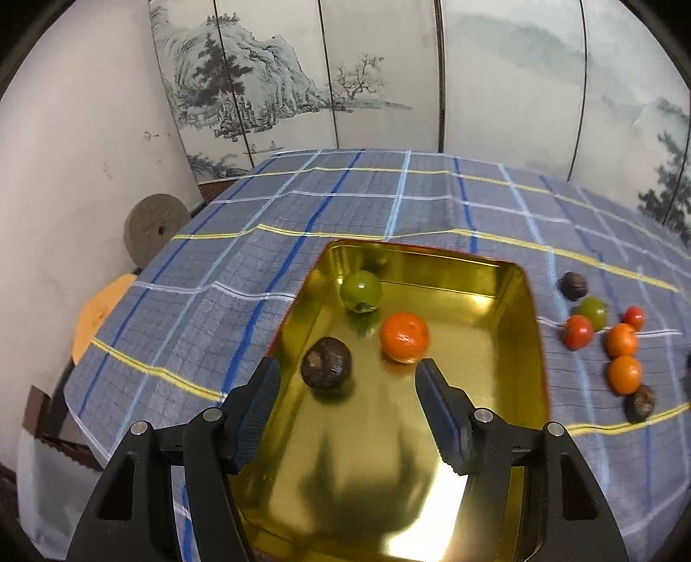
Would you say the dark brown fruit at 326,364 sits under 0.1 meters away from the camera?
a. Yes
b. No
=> b
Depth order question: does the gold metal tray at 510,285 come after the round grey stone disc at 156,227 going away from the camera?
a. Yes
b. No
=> b
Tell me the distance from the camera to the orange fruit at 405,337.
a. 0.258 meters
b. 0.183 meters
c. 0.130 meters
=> b
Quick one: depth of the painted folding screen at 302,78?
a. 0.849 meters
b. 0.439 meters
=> a
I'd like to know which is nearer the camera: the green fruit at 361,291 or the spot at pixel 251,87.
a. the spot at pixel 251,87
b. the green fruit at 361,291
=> b
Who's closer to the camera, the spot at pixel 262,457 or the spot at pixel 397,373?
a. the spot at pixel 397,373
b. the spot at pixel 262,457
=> b
